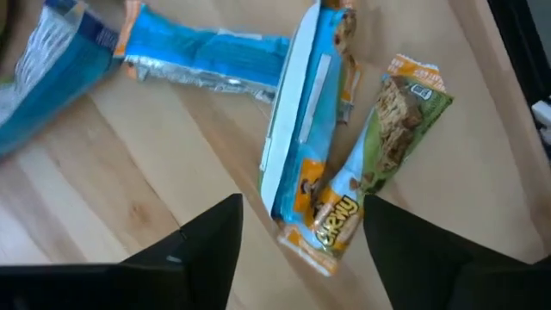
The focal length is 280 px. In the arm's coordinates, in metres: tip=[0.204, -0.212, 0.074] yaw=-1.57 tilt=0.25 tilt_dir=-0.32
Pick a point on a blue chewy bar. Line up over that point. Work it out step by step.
Blue chewy bar: at (306, 172)
Where the gripper would land: (289, 182)
Error right in the image ≈ 0.009 m
Error up in the image ≈ 0.005 m
Image right, in the arm's axes = (cos(yaw), sin(yaw)) = (cos(-1.57), sin(-1.57)) = (0.001, -1.000)
Image up, in the arm's axes = (-sin(yaw), cos(yaw)) = (1.000, 0.001)
Move = error right · image right + error up · image up = 0.009 · (0.001, -1.000) + 0.005 · (1.000, 0.001) = (0.005, -0.009) m
New position = tip + move = (0.204, -0.212) + (0.005, -0.009) = (0.209, -0.221) m
Length of the move = √(0.005² + (-0.009)²) = 0.010 m
Lined up already (within 0.02 m)? 0.010 < 0.02, so yes
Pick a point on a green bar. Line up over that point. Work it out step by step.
Green bar: at (400, 129)
Where the gripper would land: (289, 182)
Error right in the image ≈ 0.062 m
Error up in the image ≈ 0.029 m
Image right, in the arm's axes = (cos(yaw), sin(yaw)) = (cos(-1.57), sin(-1.57)) = (0.001, -1.000)
Image up, in the arm's axes = (-sin(yaw), cos(yaw)) = (1.000, 0.001)
Move = error right · image right + error up · image up = 0.062 · (0.001, -1.000) + 0.029 · (1.000, 0.001) = (0.029, -0.062) m
New position = tip + move = (0.204, -0.212) + (0.029, -0.062) = (0.233, -0.274) m
Length of the move = √(0.029² + (-0.062)²) = 0.068 m
Lined up already (within 0.02 m)? 0.068 ≥ 0.02, so no
